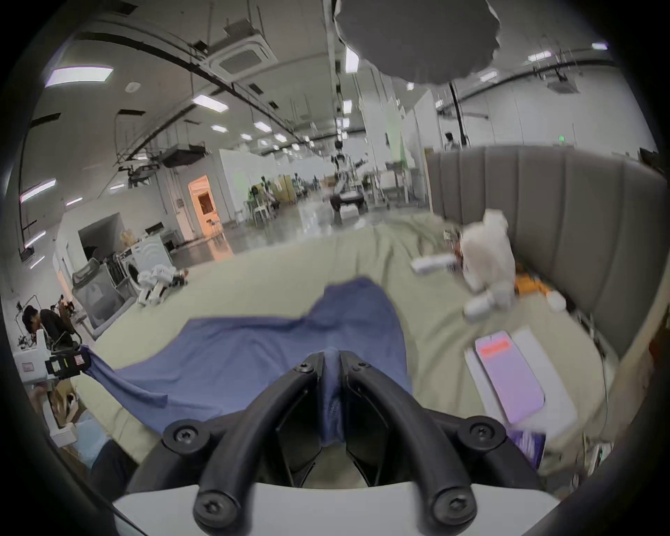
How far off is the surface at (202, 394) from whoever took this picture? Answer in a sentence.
The surface at (202, 394) appears at a camera distance of 29 cm.
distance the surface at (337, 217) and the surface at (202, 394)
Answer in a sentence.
distance from the surface at (337, 217) to the surface at (202, 394) is roughly 368 cm
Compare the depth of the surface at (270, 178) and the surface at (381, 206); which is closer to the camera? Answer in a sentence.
When the surface at (270, 178) and the surface at (381, 206) are compared by distance to the camera, the closer is the surface at (381, 206).
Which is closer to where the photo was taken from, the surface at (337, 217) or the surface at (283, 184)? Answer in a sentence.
Between the surface at (337, 217) and the surface at (283, 184), the one closer to the camera is the surface at (337, 217).
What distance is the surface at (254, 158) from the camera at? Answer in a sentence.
The surface at (254, 158) has a depth from the camera of 643 cm.
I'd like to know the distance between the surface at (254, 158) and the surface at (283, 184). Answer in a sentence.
distance from the surface at (254, 158) to the surface at (283, 184) is roughly 170 cm
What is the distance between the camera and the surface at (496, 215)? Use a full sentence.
The distance from the camera to the surface at (496, 215) comes out to 35 cm.
